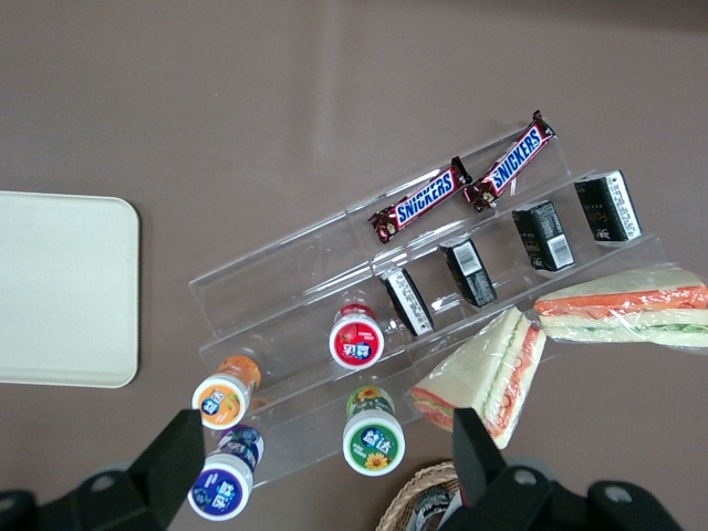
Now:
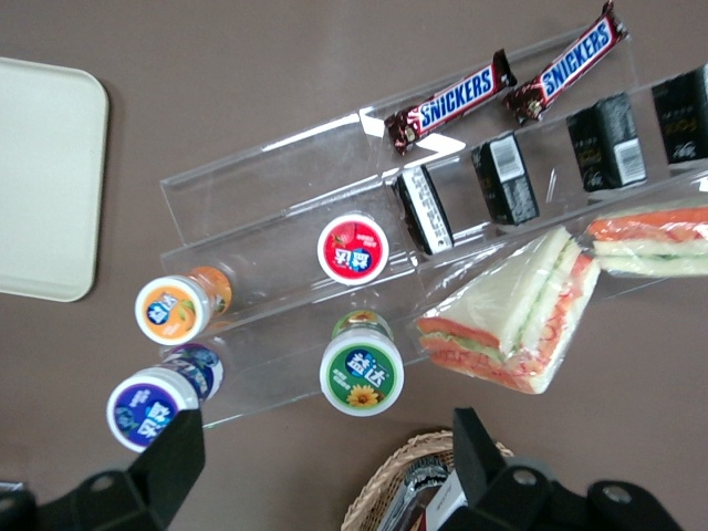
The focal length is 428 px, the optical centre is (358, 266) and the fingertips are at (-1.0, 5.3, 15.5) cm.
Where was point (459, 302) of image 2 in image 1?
[440, 377]
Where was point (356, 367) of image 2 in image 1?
[369, 441]
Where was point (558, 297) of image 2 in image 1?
[512, 370]
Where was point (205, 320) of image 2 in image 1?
[246, 406]
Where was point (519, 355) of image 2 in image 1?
[484, 424]
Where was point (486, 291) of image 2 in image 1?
[459, 367]
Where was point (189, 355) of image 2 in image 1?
[238, 436]
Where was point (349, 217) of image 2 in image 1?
[350, 319]
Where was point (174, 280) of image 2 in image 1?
[220, 379]
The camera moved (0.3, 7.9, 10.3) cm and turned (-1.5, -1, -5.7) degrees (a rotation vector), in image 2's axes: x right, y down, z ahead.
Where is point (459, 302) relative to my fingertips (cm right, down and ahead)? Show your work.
Same point in image 1: (440, 377)
Lens distortion: small
Without the rotation = (440, 377) rotated by (1.5, 1, 5.7) degrees = (436, 373)
Disparity in y = 373 - 302 = 71 px
Pixels from centre = 373 - 266 = 107 px
Depth = (focal length · move down - pixels from centre · move ahead) / disparity = (428 · 7.9 - 107 · 10.3) / 71 = (3381.2 - 1102.1) / 71 = 2279.1 / 71 = 32.1 cm
Right of the camera = (x - centre x) · depth / focal length = (459 - 358) · 32.1 / 428 = 7.6 cm
Down from the camera = (y - centre y) · depth / focal length = (302 - 266) · 32.1 / 428 = 2.7 cm
Offset = (right, down, depth) - fingertips = (7.6, 2.7, 32.1) - (-1.0, 5.3, 15.5) = (8.6, -2.6, 16.6) cm
Between the fingers? no
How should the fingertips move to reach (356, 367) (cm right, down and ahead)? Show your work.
Same point in image 1: (369, 441)
Lens distortion: small
Without the rotation = (369, 441) rotated by (1.5, 1, 5.7) degrees = (360, 429)
Disparity in y = 429 - 367 = 62 px
Pixels from centre = 429 - 266 = 163 px
Depth = (focal length · move down - pixels from centre · move ahead) / disparity = (428 · 7.9 - 163 · 10.3) / 62 = (3381.2 - 1678.9) / 62 = 1702.3 / 62 = 27.5 cm
Right of the camera = (x - centre x) · depth / focal length = (356 - 358) · 27.5 / 428 = -0.1 cm
Down from the camera = (y - centre y) · depth / focal length = (367 - 266) · 27.5 / 428 = 6.5 cm
Offset = (right, down, depth) - fingertips = (-0.1, 6.5, 27.5) - (-1.0, 5.3, 15.5) = (0.9, 1.2, 12.0) cm
Between the fingers? no
